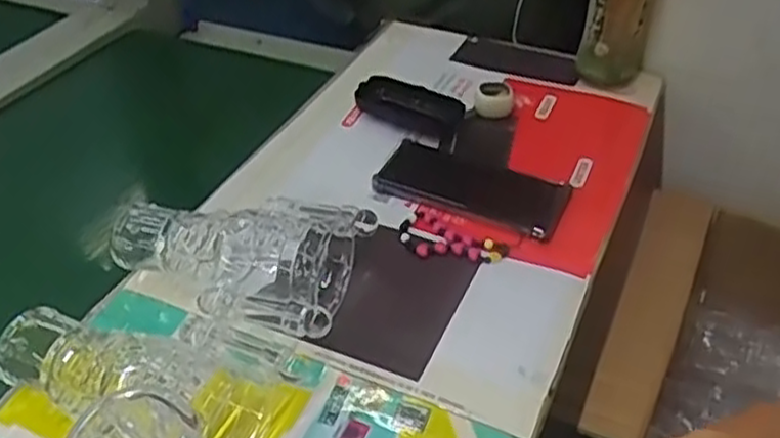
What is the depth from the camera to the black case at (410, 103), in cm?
75.4
